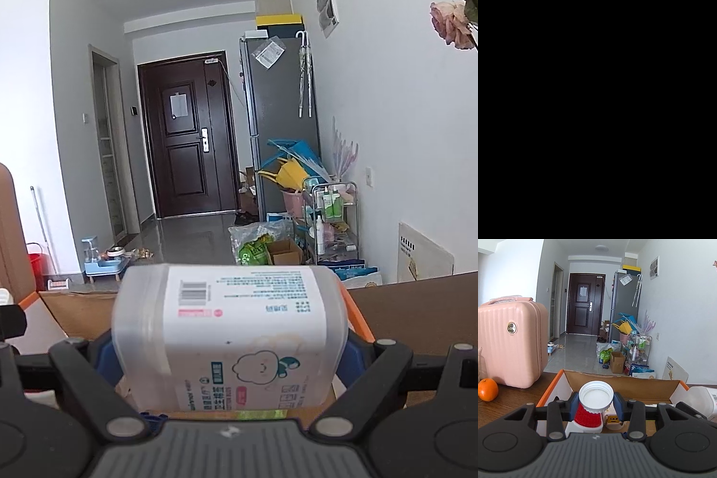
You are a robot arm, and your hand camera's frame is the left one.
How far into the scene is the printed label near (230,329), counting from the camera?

10.5 cm

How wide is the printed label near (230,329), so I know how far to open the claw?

4.9 cm

